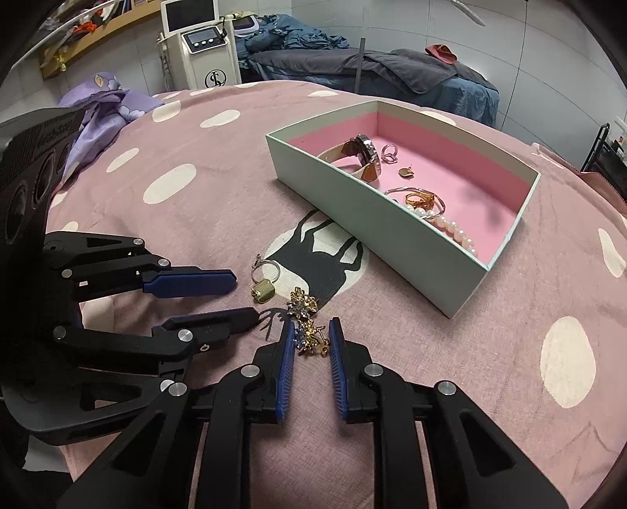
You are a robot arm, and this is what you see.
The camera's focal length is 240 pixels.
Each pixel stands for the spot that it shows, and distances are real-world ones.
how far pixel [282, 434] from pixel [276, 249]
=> 4.7 inches
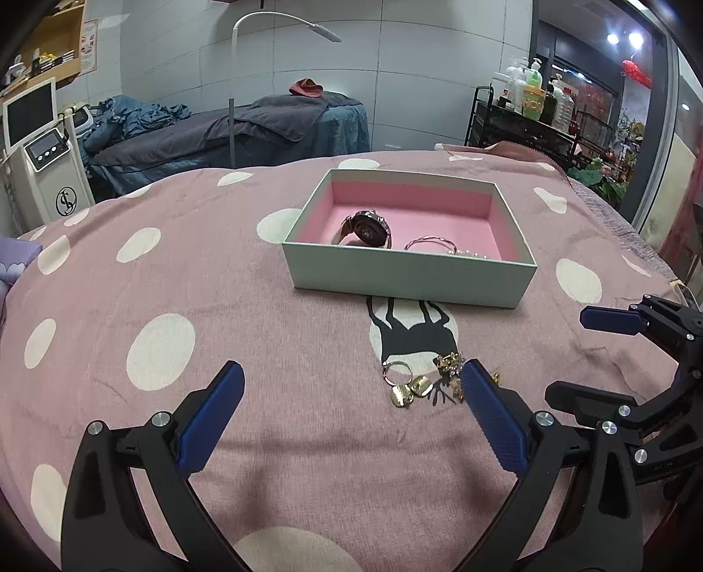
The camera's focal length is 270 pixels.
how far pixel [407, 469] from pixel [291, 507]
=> 2.6 inches
